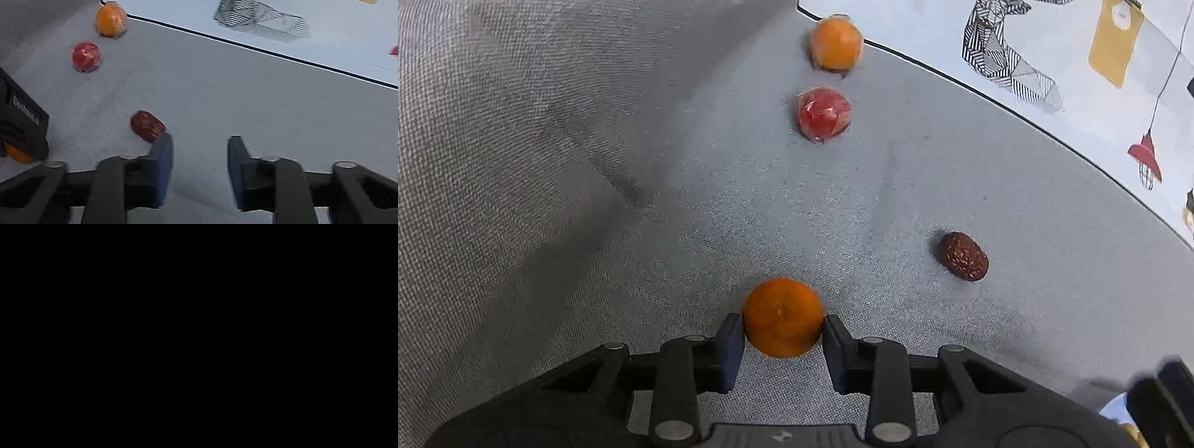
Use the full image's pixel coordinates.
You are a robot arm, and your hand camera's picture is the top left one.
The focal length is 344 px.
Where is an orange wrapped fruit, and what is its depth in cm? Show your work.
Location: (111, 19)
Edges: (111, 2), (111, 38)
Apparent size = 38 − 2 = 36 px
Real size ≈ 4.4 cm
Distance from the camera = focal length × real size / apparent size = 344 × 4.4 / 36 = 42.0 cm
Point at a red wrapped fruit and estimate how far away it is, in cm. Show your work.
Location: (87, 56)
Edges: (86, 41), (86, 73)
Apparent size = 73 − 41 = 32 px
Real size ≈ 3.4 cm
Distance from the camera = focal length × real size / apparent size = 344 × 3.4 / 32 = 36.5 cm
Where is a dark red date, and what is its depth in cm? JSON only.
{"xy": [147, 123], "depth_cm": 29.0}
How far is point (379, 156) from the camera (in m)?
0.28
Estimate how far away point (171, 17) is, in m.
0.45
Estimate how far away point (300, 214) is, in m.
0.07
